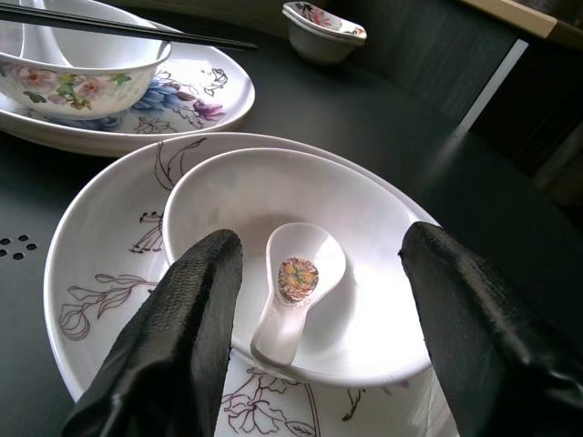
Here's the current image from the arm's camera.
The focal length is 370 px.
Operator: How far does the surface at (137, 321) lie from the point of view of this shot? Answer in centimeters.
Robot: 6.3
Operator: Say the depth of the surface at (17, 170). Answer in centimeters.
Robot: 21.3
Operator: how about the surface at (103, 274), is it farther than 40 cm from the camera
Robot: No.
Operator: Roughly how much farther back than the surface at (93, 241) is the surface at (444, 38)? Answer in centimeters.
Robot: 42.3
